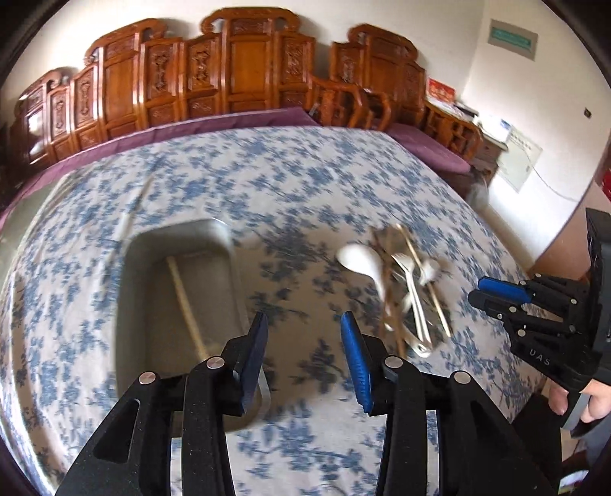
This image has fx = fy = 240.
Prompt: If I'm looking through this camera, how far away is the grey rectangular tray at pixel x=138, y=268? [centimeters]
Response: 21.8 cm

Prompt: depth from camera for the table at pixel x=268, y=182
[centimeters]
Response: 39.2 cm

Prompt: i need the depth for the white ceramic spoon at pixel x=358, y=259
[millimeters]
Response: 274 mm

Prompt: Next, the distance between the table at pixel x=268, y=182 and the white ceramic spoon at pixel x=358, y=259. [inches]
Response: 8.6 in

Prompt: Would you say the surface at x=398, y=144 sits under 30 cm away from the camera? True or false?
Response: false

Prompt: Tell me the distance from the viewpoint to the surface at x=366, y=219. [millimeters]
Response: 359 mm

